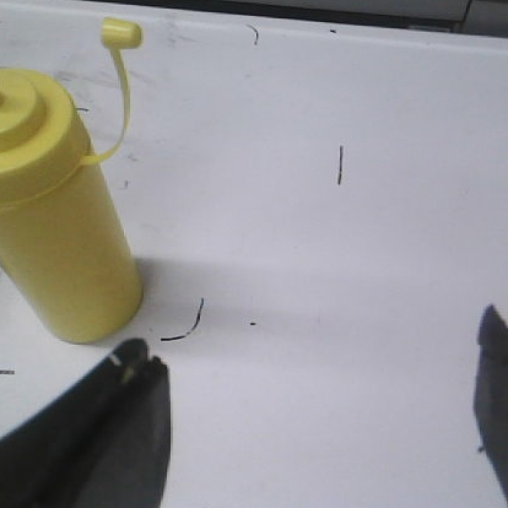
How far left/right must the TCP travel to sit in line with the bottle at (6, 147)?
left 117 mm
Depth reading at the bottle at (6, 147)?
233 mm
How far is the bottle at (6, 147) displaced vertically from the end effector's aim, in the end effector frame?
up 13 mm
